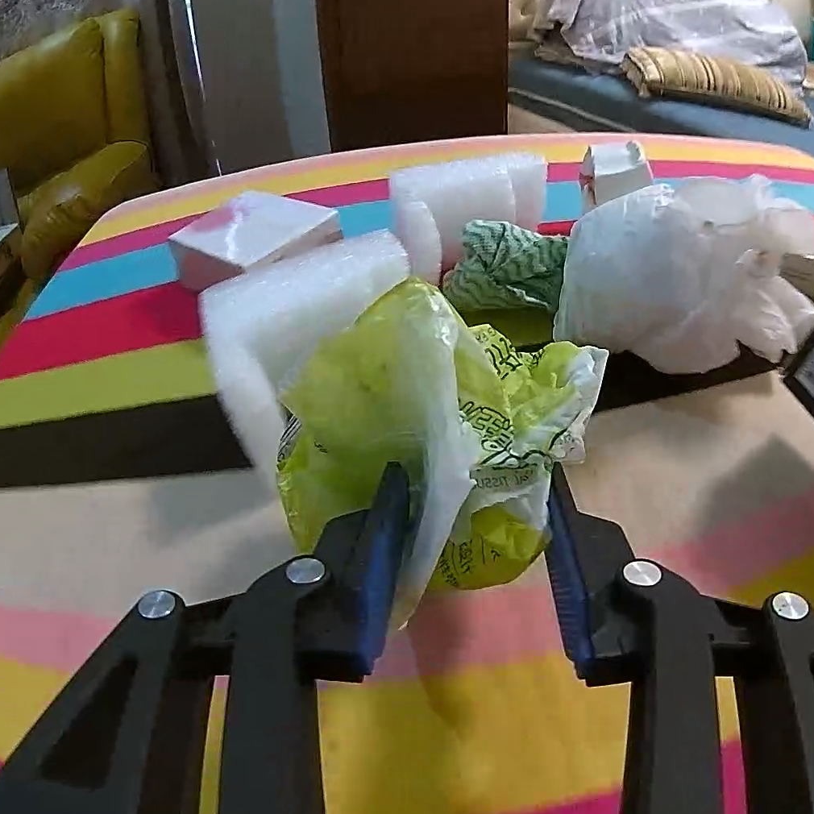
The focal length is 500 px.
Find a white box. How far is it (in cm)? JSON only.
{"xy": [256, 230], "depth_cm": 23.9}
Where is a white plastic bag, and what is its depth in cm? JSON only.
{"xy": [672, 276], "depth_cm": 16.8}
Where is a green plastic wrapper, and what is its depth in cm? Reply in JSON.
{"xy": [417, 389], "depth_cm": 9.6}
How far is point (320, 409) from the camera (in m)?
0.103
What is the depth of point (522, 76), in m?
1.587
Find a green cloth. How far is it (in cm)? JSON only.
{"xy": [511, 266], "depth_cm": 21.2}
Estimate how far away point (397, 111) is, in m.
0.638
